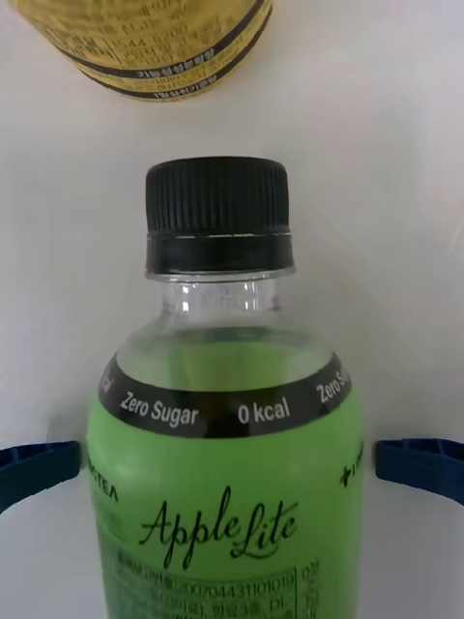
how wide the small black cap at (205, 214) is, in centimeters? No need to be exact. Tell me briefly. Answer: The small black cap at (205, 214) has a width of 2 cm.
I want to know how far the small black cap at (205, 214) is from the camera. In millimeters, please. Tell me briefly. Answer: The estimated depth of the small black cap at (205, 214) from the camera is 68 mm.
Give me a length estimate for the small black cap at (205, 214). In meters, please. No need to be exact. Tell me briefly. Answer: The real-world length of the small black cap at (205, 214) comes to approximately 0.03 m.
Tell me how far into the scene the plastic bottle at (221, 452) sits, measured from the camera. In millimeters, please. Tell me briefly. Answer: Along the camera's viewing axis, the plastic bottle at (221, 452) is 61 mm out.
